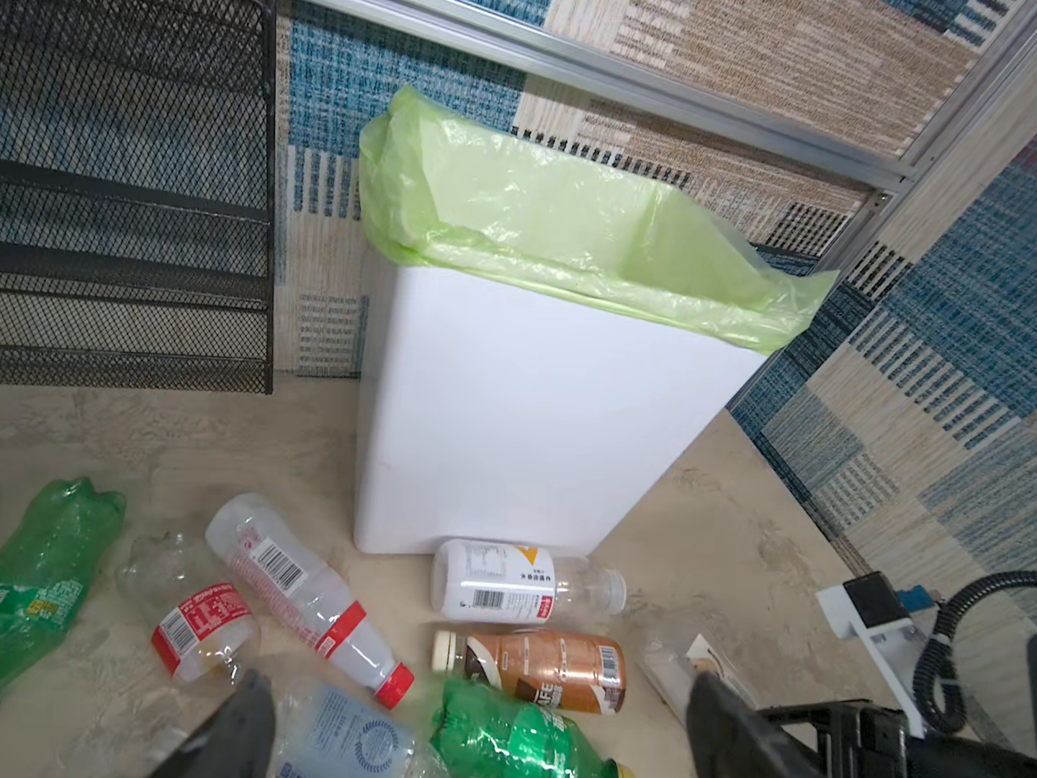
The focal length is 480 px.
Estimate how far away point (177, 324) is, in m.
0.523
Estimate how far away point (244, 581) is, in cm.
39.7
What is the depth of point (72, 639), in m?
0.360
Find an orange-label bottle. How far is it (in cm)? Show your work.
Location: (562, 671)
Edge pixels: (433, 653), (625, 679)
Apparent span = sqrt((625 - 433)**2 + (679 - 653)**2) = 194 px
True span ~ 15.9 cm
Distance from the camera = focal length * true span / apparent span = 480 * 15.9 / 194 = 39.3 cm
